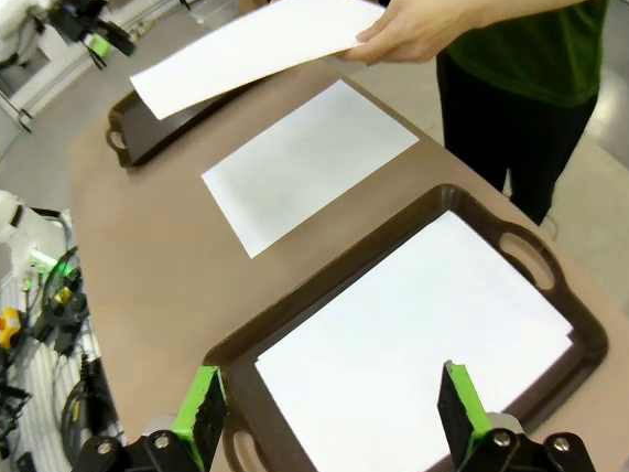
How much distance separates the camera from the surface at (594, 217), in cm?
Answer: Approx. 123.6 cm.
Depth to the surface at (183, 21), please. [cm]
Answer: Approx. 344.8 cm.
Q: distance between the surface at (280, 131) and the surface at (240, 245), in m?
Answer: Approx. 0.217 m.
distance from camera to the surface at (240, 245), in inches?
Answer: Approx. 21.9 in.
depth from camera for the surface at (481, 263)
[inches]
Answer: Approx. 16.8 in.
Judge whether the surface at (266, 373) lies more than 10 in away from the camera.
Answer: Yep.
